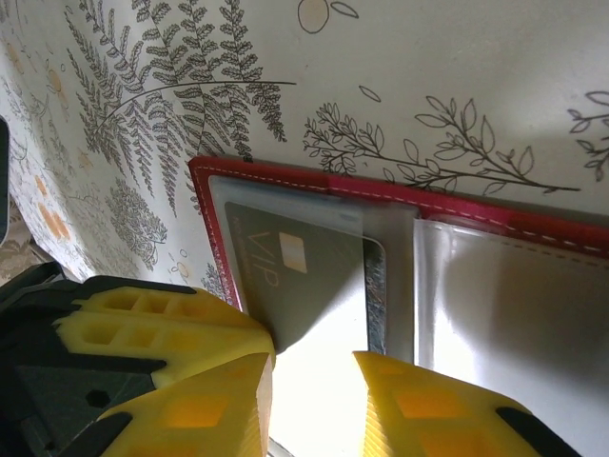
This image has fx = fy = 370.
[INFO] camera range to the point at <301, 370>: 5.4 in
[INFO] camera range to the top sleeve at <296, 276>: 4.2 in
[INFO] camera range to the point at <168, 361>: 4.0 in
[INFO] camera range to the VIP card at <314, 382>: 5.4 in
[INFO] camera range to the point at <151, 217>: 7.4 in
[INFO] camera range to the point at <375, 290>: 3.6 in
